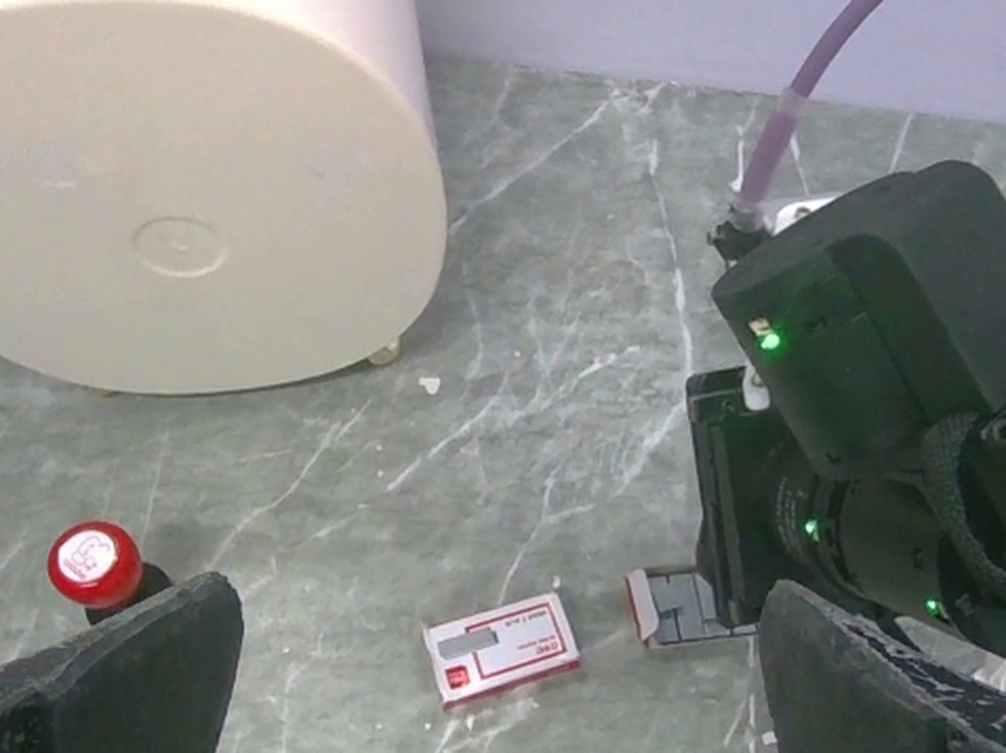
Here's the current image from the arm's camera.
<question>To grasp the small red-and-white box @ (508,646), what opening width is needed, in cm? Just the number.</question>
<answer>3.7</answer>
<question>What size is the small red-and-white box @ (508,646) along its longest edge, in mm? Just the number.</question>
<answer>67</answer>
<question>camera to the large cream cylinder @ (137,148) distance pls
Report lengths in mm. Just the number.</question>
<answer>332</answer>
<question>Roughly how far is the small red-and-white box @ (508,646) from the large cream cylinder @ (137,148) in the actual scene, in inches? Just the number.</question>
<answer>10.3</answer>
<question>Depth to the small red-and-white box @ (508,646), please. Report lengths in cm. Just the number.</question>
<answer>43.4</answer>
